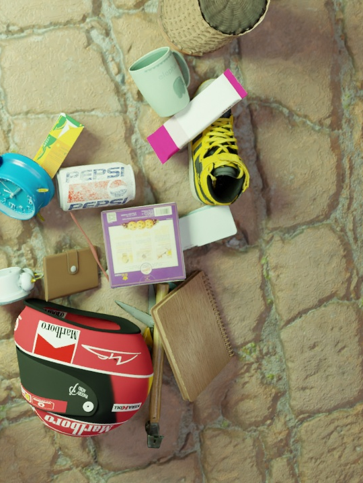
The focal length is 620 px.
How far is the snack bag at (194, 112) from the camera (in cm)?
112.1
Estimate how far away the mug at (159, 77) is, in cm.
111.5
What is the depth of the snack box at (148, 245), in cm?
115.5
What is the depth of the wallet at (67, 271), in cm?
116.1
